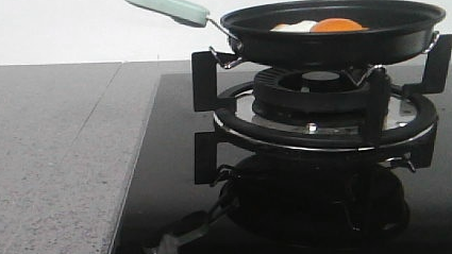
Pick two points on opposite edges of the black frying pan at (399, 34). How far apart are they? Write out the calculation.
Physical size ≈ 14.0 cm
Opposite edges: (228, 34), (434, 34)
Apparent size = 434 − 228 = 206 px
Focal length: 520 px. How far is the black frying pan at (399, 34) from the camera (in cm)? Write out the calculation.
Distance = focal length × physical size ÷ apparent size = 520 × 14.0 ÷ 206 = 35.3 cm
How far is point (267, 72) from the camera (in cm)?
43.2
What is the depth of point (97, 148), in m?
0.426
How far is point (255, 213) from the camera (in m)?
0.308
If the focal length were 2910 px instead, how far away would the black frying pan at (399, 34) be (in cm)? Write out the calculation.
Distance = focal length × physical size ÷ apparent size = 2910 × 14.0 ÷ 206 = 197.8 cm
